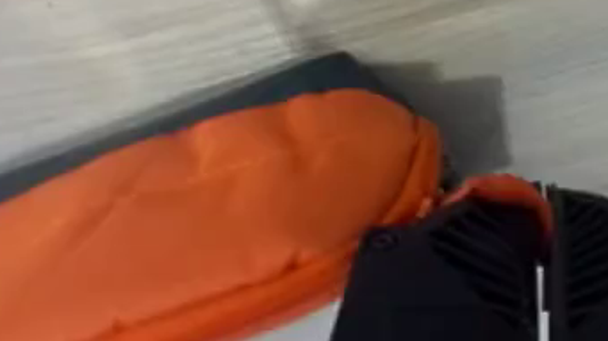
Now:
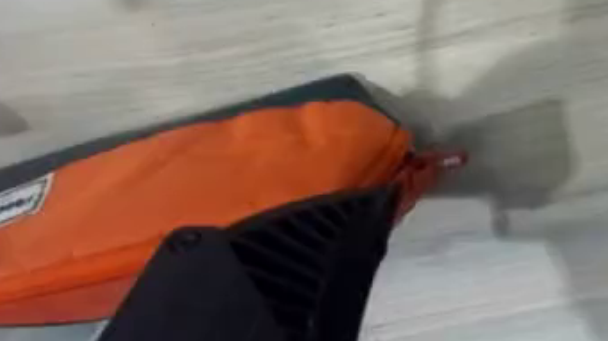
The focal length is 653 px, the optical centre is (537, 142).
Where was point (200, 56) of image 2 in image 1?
[126, 44]
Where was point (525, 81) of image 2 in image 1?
[573, 50]
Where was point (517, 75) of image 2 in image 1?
[563, 44]
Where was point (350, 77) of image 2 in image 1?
[340, 60]
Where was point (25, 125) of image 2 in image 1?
out of view
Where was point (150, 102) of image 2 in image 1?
[67, 109]
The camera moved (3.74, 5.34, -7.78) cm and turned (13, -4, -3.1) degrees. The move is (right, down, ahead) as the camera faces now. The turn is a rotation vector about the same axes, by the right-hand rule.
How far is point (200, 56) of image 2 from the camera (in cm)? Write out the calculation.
In image 1: (126, 44)
Lens distortion: small
Without the rotation = (126, 44) rotated by (-13, 4, 3.1) degrees = (193, 174)
Shift in y = 174 − 56 = 118 px
Pixels from centre = 174 − 142 = 32 px
Depth = (focal length × move down − pixels from centre × move ahead) / shift = (653 × 5.34 − 32 × (-7.78)) / 118 = (3487.02 − (-248.96)) / 118 = 3735.98 / 118 = 31.7 cm
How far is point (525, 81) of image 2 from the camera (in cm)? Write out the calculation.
In image 1: (573, 50)
Lens distortion: small
Without the rotation = (573, 50) rotated by (-13, 4, 3.1) degrees = (620, 202)
Shift in y = 202 − 81 = 121 px
Pixels from centre = 202 − 142 = 60 px
Depth = (focal length × move down − pixels from centre × move ahead) / shift = (653 × 5.34 − 60 × (-7.78)) / 121 = (3487.02 − (-466.8)) / 121 = 3953.82 / 121 = 32.7 cm
